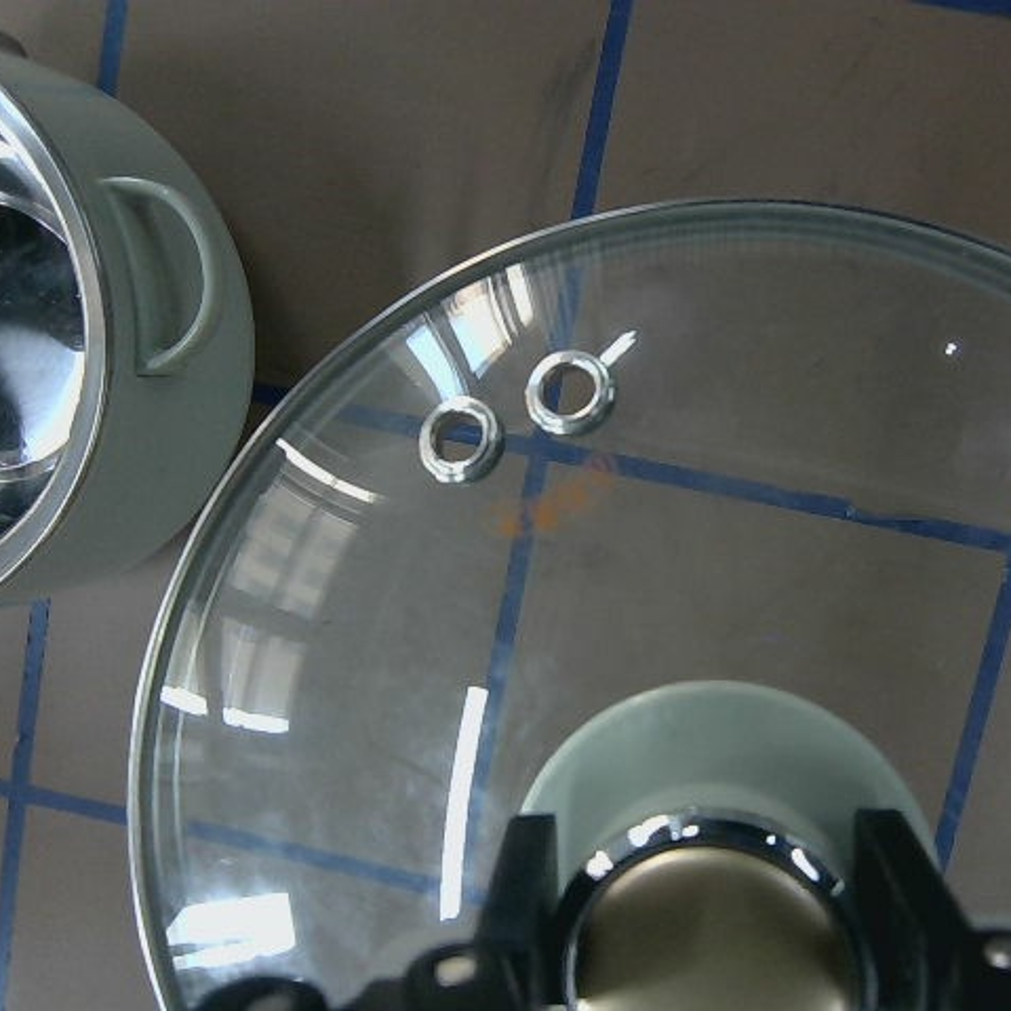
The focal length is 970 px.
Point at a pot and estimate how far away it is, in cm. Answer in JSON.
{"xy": [100, 285], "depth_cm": 34.7}
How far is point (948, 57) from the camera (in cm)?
44.3
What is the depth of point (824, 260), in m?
0.197
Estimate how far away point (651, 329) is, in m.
0.216
